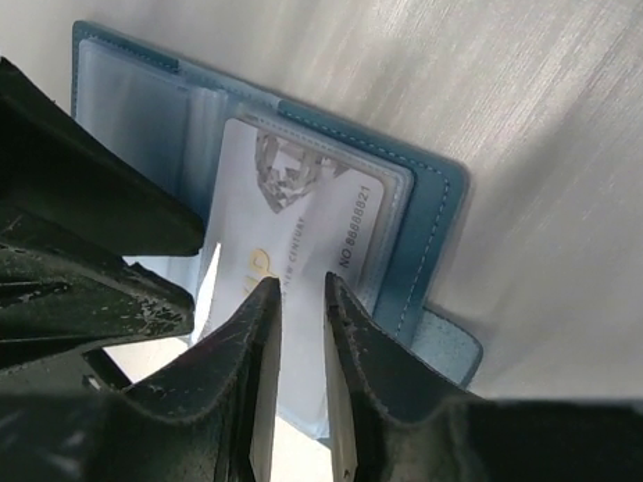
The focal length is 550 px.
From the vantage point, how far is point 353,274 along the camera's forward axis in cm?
15.8

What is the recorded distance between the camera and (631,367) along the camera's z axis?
0.123 metres

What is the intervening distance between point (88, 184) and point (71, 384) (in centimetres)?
15.3

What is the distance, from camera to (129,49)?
0.186 m

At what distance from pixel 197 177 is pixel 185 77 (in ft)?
0.106

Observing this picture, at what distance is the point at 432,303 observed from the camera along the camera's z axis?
148 millimetres

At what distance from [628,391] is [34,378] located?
28.4 centimetres

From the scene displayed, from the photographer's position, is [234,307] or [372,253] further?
[234,307]

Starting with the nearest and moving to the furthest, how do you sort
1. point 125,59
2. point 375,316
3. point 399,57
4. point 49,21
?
point 399,57 → point 375,316 → point 125,59 → point 49,21

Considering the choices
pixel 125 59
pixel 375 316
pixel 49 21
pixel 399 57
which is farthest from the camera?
pixel 49 21

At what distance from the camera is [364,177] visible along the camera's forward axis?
0.147 m

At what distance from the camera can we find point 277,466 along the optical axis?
203 mm

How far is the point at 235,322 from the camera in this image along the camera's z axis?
0.108 metres

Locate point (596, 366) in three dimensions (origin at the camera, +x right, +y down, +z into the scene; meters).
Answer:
(0.064, 0.029, 0.128)

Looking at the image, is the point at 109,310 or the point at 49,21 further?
the point at 49,21

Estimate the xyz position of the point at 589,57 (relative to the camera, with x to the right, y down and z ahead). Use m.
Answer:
(0.056, -0.038, 0.111)

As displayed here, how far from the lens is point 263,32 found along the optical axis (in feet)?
0.507

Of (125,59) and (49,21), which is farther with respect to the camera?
(49,21)

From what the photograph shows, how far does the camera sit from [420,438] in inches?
1.69

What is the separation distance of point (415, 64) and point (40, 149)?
0.353 ft

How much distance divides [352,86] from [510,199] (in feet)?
0.165

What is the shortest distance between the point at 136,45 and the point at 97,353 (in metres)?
0.148

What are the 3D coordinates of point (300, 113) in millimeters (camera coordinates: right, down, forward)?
(-6, -36, 153)
